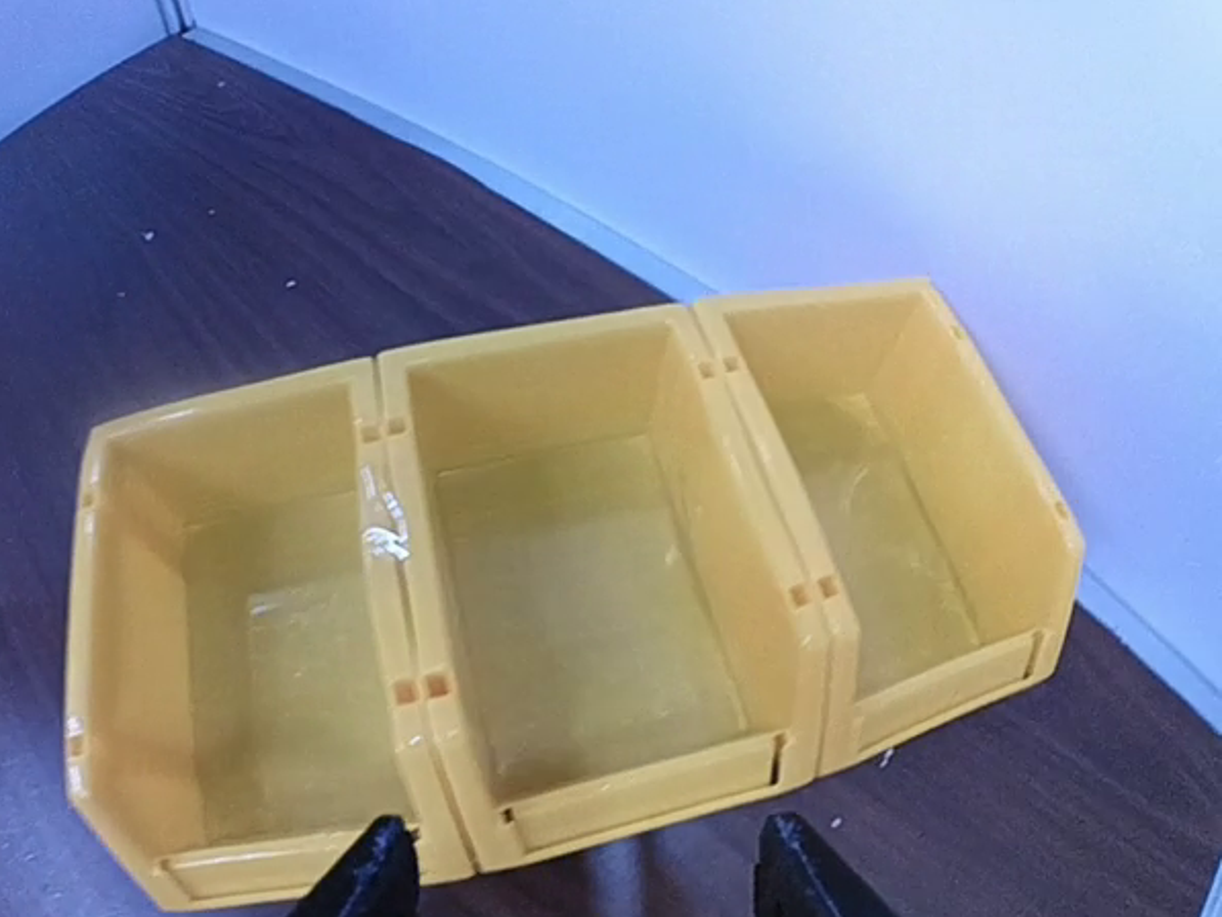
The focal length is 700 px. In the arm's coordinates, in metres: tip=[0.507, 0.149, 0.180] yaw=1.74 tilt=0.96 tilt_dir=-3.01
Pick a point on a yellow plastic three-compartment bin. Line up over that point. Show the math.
Yellow plastic three-compartment bin: at (541, 590)
Going straight down, the gripper lands at: (564, 859)
Gap right in the picture ≈ -0.009 m
Gap up in the picture ≈ 0.108 m
Picture right, in the arm's axes = (cos(yaw), sin(yaw)) = (cos(1.74), sin(1.74)) = (-0.168, 0.986)
Picture up, in the arm's axes = (-sin(yaw), cos(yaw)) = (-0.986, -0.168)
Move = gap right × picture right + gap up × picture up = -0.009 × (-0.168, 0.986) + 0.108 × (-0.986, -0.168) = (-0.105, -0.027) m
New position = tip + move = (0.507, 0.149) + (-0.105, -0.027) = (0.402, 0.122) m
Length of the move = √((-0.105)² + (-0.027)²) = 0.108 m
Lined up to begin with (within 0.02 m)? 0.108 ≥ 0.02, so no
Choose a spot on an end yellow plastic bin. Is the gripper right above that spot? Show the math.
End yellow plastic bin: at (928, 518)
Going straight down, the gripper lands at: (564, 859)
Gap right in the picture ≈ 0.171 m
Gap up in the picture ≈ 0.138 m
Picture right, in the arm's axes = (cos(yaw), sin(yaw)) = (cos(1.74), sin(1.74)) = (-0.168, 0.986)
Picture up, in the arm's axes = (-sin(yaw), cos(yaw)) = (-0.986, -0.168)
Move = gap right × picture right + gap up × picture up = 0.171 × (-0.168, 0.986) + 0.138 × (-0.986, -0.168) = (-0.165, 0.145) m
New position = tip + move = (0.507, 0.149) + (-0.165, 0.145) = (0.342, 0.294) m
Length of the move = √((-0.165)² + 0.145²) = 0.220 m
Lined up (within 0.02 m)? 0.220 ≥ 0.02, so no
